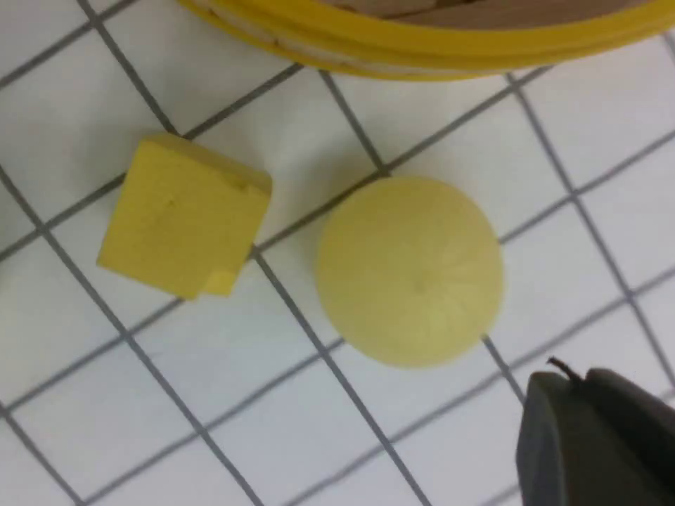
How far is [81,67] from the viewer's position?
18.4 centimetres

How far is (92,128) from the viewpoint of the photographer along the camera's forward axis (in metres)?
0.187

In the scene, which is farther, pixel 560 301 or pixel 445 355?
pixel 560 301

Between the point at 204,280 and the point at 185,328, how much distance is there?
4.3 cm

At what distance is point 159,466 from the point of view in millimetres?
210

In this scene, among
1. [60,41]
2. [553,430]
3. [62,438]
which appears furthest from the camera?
[62,438]

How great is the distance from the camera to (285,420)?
0.212 meters

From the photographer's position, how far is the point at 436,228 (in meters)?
0.181

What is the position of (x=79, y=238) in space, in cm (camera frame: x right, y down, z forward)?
(-7.9, -0.4, 19.3)

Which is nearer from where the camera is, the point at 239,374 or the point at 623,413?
the point at 623,413

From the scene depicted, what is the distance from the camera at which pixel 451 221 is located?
182 mm

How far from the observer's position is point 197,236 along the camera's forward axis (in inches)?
6.39

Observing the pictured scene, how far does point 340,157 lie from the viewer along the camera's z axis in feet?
0.648

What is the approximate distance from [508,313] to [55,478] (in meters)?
0.159

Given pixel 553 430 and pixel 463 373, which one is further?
pixel 463 373

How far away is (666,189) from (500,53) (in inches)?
4.28

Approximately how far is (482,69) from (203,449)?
148mm

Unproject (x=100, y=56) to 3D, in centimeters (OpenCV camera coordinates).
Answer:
(-6.9, -5.7, 18.4)

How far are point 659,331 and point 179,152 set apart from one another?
6.69 inches

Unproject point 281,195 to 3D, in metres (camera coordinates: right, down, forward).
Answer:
(-0.017, -0.018, 0.198)

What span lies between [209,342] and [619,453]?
0.139m

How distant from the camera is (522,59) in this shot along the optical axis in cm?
13.7

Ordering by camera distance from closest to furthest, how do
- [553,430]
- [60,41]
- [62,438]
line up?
1. [553,430]
2. [60,41]
3. [62,438]
